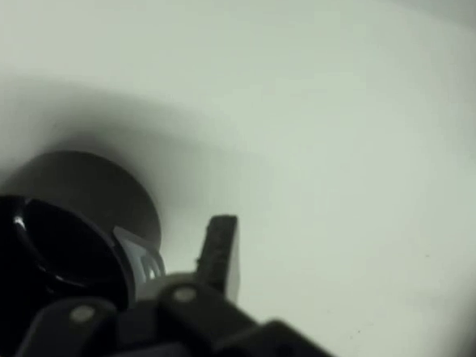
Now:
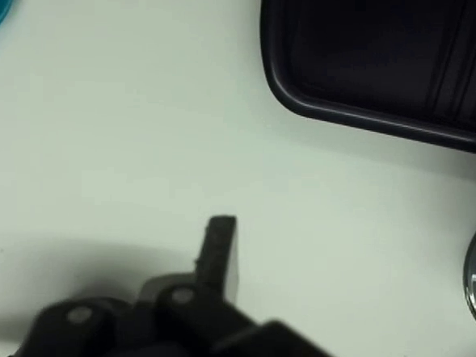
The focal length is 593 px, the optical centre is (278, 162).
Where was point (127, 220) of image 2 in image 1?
[118, 62]
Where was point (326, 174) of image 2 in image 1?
[368, 25]
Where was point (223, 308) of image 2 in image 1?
on the gripper
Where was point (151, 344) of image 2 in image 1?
on the gripper
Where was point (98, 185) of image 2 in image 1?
[85, 12]
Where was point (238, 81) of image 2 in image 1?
out of view
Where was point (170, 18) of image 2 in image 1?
out of view
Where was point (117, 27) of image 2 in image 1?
out of view
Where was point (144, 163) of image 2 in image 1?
out of view
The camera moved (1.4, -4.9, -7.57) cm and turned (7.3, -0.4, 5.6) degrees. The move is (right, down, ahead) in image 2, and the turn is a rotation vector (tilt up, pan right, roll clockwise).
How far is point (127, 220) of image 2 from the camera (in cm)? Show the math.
Match in image 1: (118, 62)
Lens distortion: small
Without the rotation = (118, 62) rotated by (-7.3, 0.4, -5.6) degrees = (119, 154)
Parallax in y = 154 - 220 = -66 px
Pixels from centre = 154 - 162 = -8 px
Depth = (focal length * move down - pixels from centre * move ahead) / parallax = (593 * (-4.9) - (-8) * (-7.57)) / (-66) = (-2905.7 - 60.56) / (-66) = -2966.26 / (-66) = 44.9 cm
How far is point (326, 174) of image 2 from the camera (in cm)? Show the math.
Match in image 1: (368, 25)
Lens distortion: small
Without the rotation = (368, 25) rotated by (-7.3, 0.4, -5.6) degrees = (360, 94)
Parallax in y = 94 - 174 = -80 px
Pixels from centre = 94 - 162 = -68 px
Depth = (focal length * move down - pixels from centre * move ahead) / parallax = (593 * (-4.9) - (-68) * (-7.57)) / (-80) = (-2905.7 - 514.76) / (-80) = -3420.46 / (-80) = 42.8 cm
